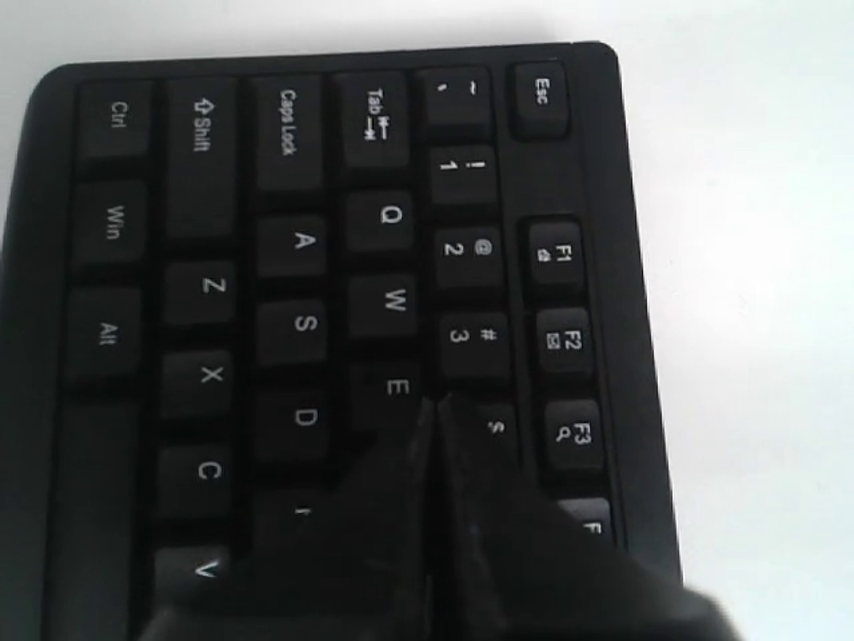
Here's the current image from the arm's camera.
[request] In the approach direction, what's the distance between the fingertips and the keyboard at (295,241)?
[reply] Estimated 37 mm.
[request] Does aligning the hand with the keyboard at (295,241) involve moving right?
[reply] no
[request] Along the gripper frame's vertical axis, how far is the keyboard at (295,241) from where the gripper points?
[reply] Shift 35 mm up.
